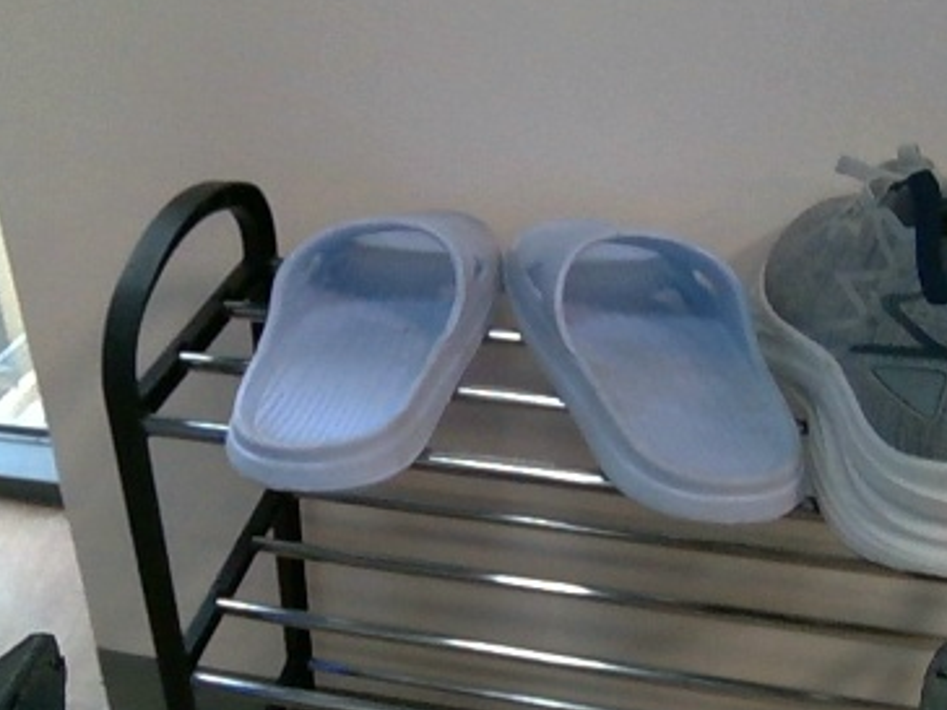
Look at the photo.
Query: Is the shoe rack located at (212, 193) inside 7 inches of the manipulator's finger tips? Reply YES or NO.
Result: NO
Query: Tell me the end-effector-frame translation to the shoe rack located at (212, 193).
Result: left 3.8 inches, down 2.6 inches and forward 14.8 inches
